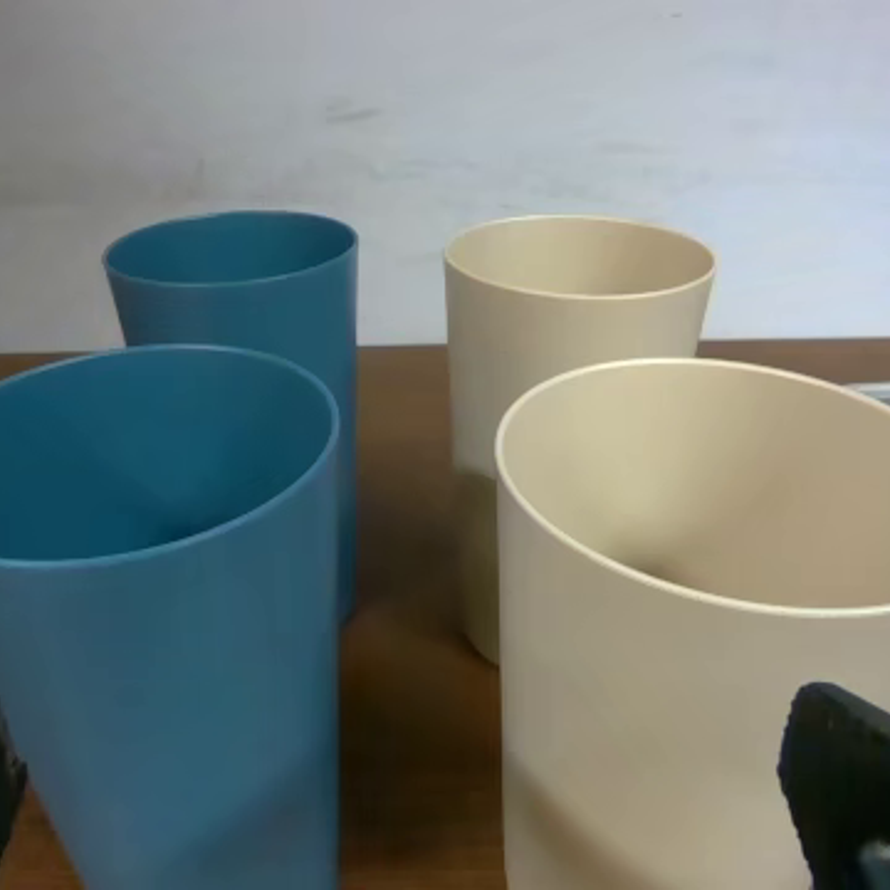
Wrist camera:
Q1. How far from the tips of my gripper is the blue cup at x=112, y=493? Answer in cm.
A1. 13.8 cm.

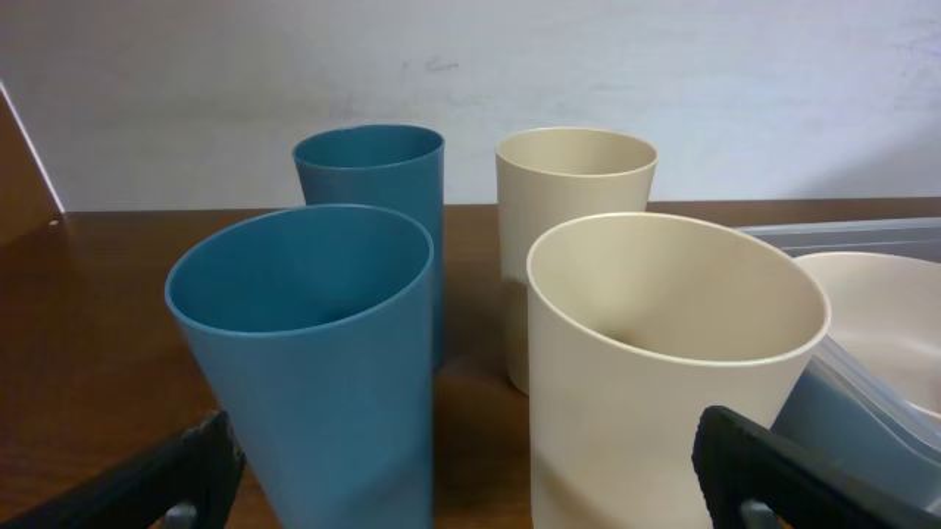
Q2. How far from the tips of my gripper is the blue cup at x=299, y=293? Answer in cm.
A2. 13.8 cm.

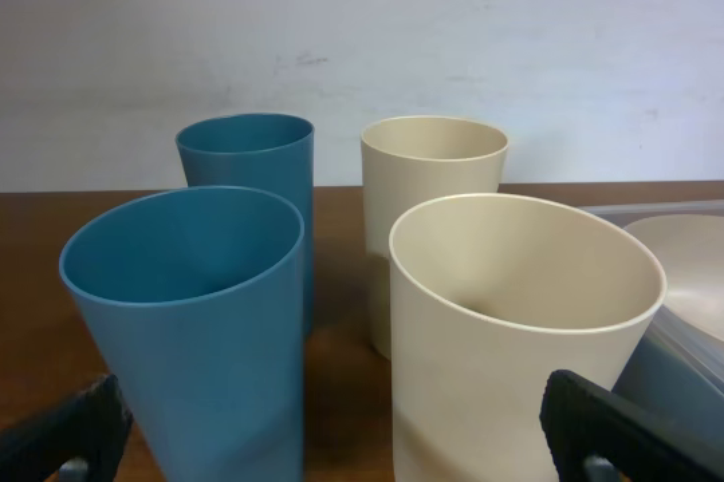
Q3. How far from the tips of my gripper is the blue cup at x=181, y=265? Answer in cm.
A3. 13.7 cm.

